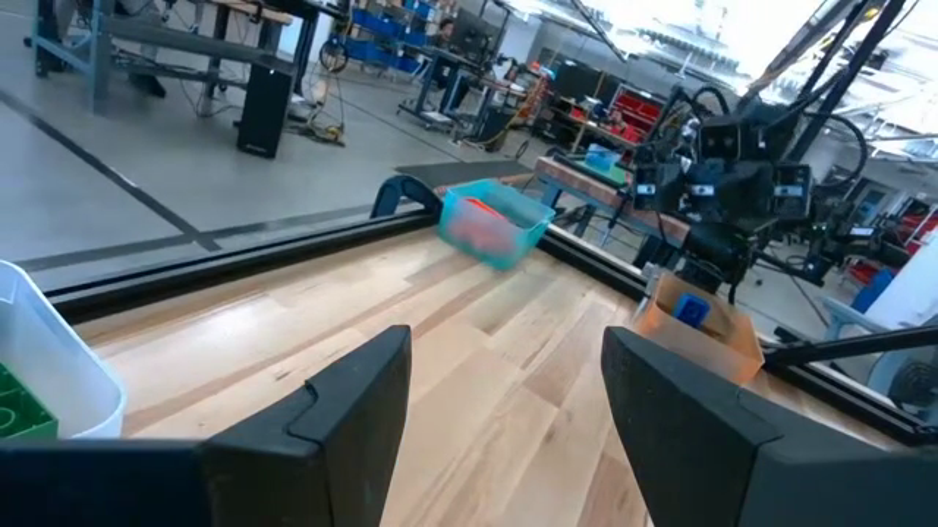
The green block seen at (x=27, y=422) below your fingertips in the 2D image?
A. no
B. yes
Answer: B
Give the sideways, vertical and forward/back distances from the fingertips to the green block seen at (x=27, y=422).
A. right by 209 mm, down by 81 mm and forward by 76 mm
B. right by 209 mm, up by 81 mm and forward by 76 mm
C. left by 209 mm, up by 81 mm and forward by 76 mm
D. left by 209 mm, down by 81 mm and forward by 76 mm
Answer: D
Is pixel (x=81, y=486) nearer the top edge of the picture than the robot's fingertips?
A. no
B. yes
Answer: A
